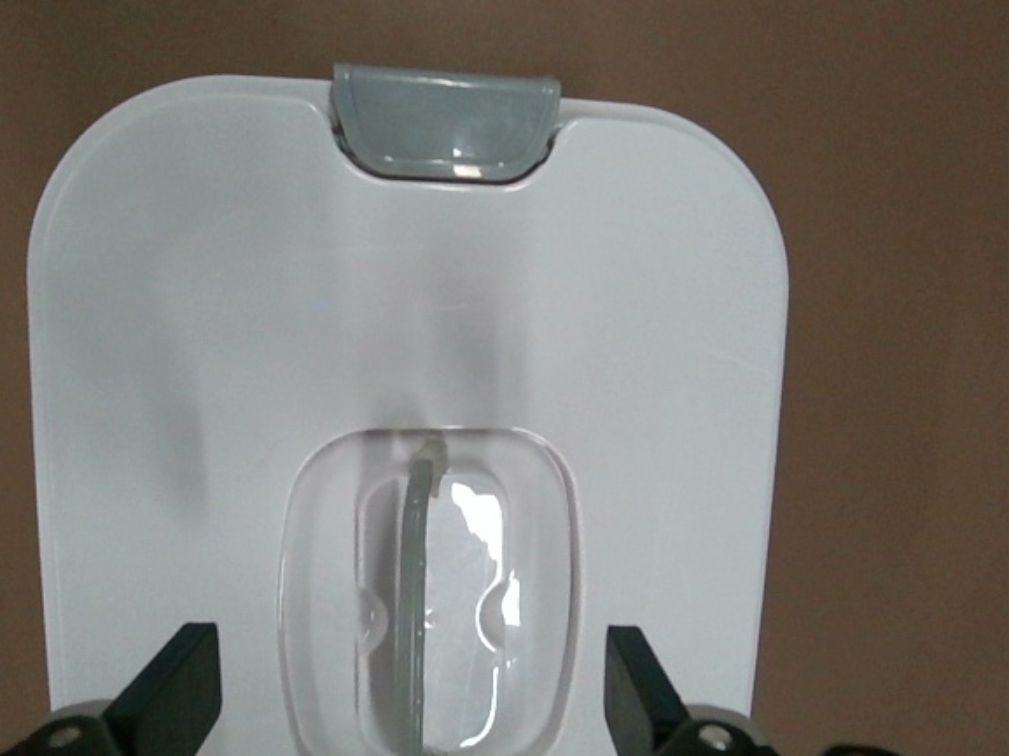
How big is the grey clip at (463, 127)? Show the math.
Physical size ≈ 6.1 cm
Edge pixels: (339, 119), (552, 134)
Size in the image = √((552 − 339)² + (134 − 119)²) = 214 px
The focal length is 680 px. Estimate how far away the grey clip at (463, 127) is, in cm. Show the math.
Distance = focal length × physical size ÷ size in the image = 680 × 6.1 ÷ 214 = 19.4 cm
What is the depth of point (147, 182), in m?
0.186
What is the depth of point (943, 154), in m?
0.386
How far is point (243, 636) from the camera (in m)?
0.210
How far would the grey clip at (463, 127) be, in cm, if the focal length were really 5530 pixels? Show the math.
Distance = focal length × physical size ÷ size in the image = 5530 × 6.1 ÷ 214 = 157.6 cm
